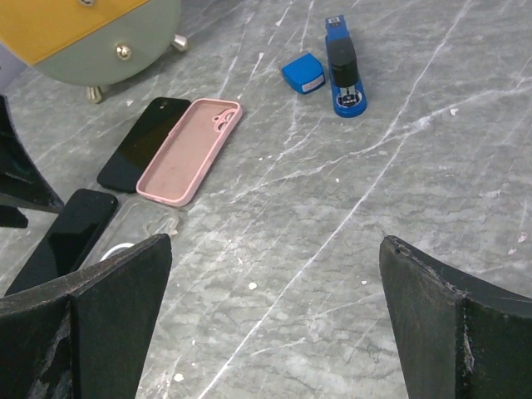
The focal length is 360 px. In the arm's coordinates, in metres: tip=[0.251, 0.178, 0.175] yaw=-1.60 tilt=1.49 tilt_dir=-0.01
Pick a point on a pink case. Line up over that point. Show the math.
Pink case: at (171, 179)
Going straight down, the gripper lands at: (341, 339)
Offset right in the image ~ -0.180 m
Offset up in the image ~ 0.186 m
Image right, in the arm's axes = (cos(yaw), sin(yaw)) = (cos(-1.60), sin(-1.60)) = (-0.029, -1.000)
Image up, in the arm's axes = (-sin(yaw), cos(yaw)) = (1.000, -0.029)
Move = offset right * image right + offset up * image up = -0.180 * (-0.029, -1.000) + 0.186 * (1.000, -0.029) = (0.191, 0.175) m
Target = tip + move = (0.251, 0.178) + (0.191, 0.175) = (0.442, 0.353) m
Distance to move = sqrt(0.191**2 + 0.175**2) = 0.259 m
Lined up to begin with (within 0.02 m)? 0.259 >= 0.02, so no
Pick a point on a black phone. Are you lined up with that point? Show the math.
Black phone: at (127, 164)
Going straight down, the gripper lands at: (341, 339)
Offset right in the image ~ -0.246 m
Offset up in the image ~ 0.220 m
Image right, in the arm's axes = (cos(yaw), sin(yaw)) = (cos(-1.60), sin(-1.60)) = (-0.029, -1.000)
Image up, in the arm's axes = (-sin(yaw), cos(yaw)) = (1.000, -0.029)
Move = offset right * image right + offset up * image up = -0.246 * (-0.029, -1.000) + 0.220 * (1.000, -0.029) = (0.227, 0.240) m
Target = tip + move = (0.251, 0.178) + (0.227, 0.240) = (0.478, 0.418) m
Distance to move = sqrt(0.227**2 + 0.240**2) = 0.330 m
Lined up (within 0.02 m)? 0.330 >= 0.02, so no
